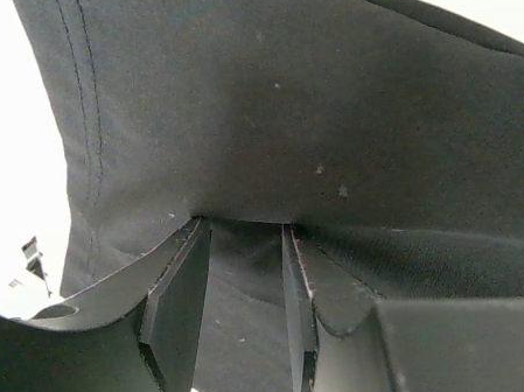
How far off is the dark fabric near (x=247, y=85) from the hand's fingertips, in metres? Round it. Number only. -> 0.05
